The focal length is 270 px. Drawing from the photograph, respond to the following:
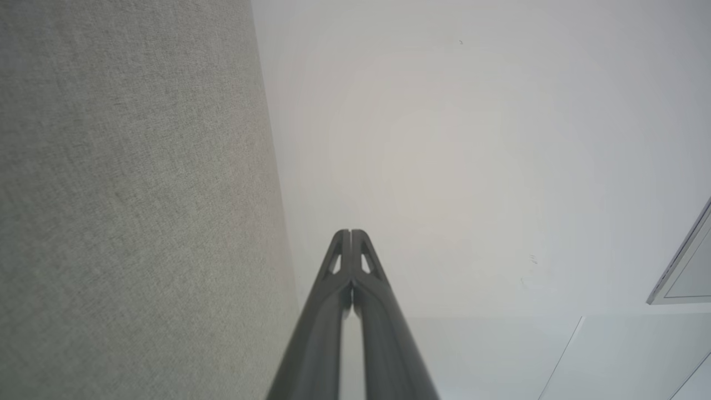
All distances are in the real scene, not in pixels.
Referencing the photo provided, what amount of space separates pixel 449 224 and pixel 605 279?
0.461 metres

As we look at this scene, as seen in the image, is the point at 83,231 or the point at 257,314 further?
the point at 257,314

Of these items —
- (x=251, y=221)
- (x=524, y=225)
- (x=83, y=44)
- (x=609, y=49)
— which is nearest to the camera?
(x=83, y=44)

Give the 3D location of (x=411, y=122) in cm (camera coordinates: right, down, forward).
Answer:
(12.5, -15.2, 59.9)

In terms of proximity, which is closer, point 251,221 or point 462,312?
point 251,221

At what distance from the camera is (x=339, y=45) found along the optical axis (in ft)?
1.802

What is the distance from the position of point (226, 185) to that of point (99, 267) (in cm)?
13.2

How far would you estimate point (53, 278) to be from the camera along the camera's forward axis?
0.117m

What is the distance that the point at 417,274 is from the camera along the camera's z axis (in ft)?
2.580

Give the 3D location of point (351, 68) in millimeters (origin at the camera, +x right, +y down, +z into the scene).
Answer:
(-6, -257, 565)

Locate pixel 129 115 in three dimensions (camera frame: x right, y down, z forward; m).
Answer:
(-0.134, -0.045, 0.158)

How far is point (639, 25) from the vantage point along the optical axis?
0.444 meters

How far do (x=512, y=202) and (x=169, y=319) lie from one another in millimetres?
710

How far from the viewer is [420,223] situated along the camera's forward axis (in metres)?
0.712

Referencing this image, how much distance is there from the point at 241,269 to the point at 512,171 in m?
0.608

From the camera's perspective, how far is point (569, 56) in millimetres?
492

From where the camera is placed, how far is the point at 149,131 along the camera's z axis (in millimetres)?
172

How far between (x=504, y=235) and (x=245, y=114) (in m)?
0.689

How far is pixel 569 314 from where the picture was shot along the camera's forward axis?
773 millimetres

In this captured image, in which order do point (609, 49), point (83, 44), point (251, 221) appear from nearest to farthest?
point (83, 44)
point (251, 221)
point (609, 49)

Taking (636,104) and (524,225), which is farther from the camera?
(524,225)

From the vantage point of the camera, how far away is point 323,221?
2.374ft

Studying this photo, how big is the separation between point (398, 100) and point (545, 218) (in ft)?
1.509
